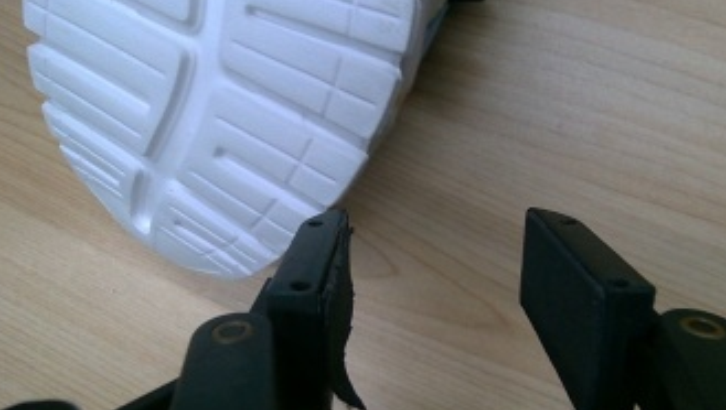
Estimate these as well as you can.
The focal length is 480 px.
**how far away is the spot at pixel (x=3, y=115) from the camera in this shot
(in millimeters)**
Close to 197 millimeters.

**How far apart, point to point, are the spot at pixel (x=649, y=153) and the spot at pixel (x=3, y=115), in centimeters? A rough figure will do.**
Looks like 24 centimeters.

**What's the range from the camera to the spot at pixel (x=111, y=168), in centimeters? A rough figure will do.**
14 centimeters.

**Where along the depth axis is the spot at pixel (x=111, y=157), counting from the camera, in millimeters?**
Estimated at 134 millimeters.

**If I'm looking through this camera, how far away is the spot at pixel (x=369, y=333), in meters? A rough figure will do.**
Depth: 0.16 meters.

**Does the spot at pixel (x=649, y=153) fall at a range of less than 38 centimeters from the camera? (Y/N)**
Y

